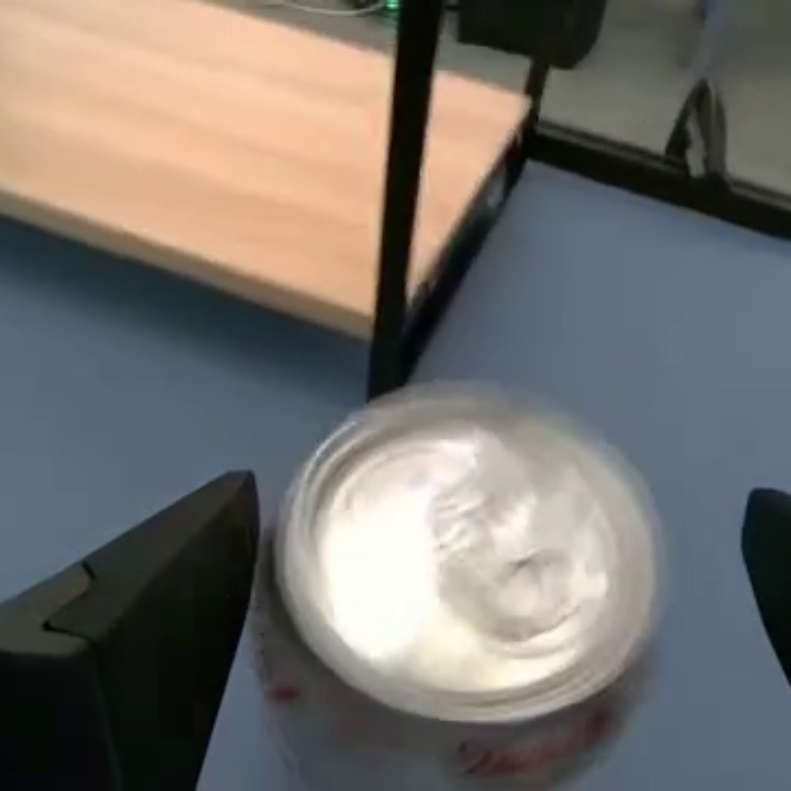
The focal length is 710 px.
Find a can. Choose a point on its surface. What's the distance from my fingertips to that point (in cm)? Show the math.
Where the fingertips would meet: pixel (518, 520), depth ≈ 10.9 cm
Can: pixel (455, 594), depth ≈ 9.9 cm
Ahead = object depth − fingertip depth = 9.9 − 10.9 = -1.0 cm
Right of the fingertips ≈ -1.0 cm
Down from the fingertips ≈ 0.9 cm
Distance = √(ahead² + right² + down²) = √((-1.0)² + (-1.0)² + 0.9²) = 1.7 cm
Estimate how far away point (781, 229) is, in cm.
40.8
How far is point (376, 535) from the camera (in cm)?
10.5
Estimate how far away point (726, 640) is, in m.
0.227
